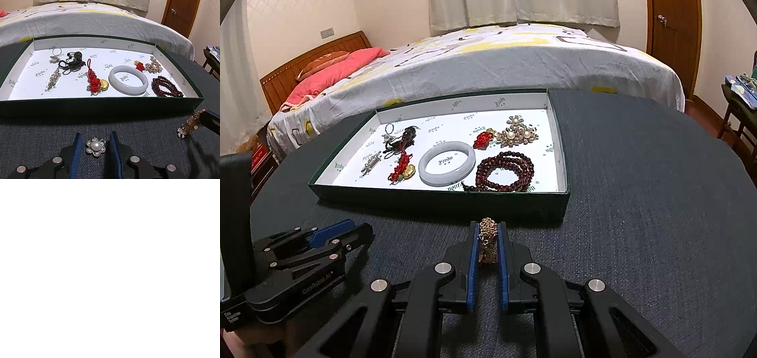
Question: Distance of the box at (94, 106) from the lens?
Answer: roughly 12.7 cm

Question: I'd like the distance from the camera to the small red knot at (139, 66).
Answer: roughly 24.1 cm

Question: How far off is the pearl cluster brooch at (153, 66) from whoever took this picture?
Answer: roughly 25.0 cm

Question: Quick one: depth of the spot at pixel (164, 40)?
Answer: roughly 50.7 cm

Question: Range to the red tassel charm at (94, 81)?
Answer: roughly 17.9 cm

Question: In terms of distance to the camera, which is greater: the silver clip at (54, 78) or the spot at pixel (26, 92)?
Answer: the silver clip at (54, 78)

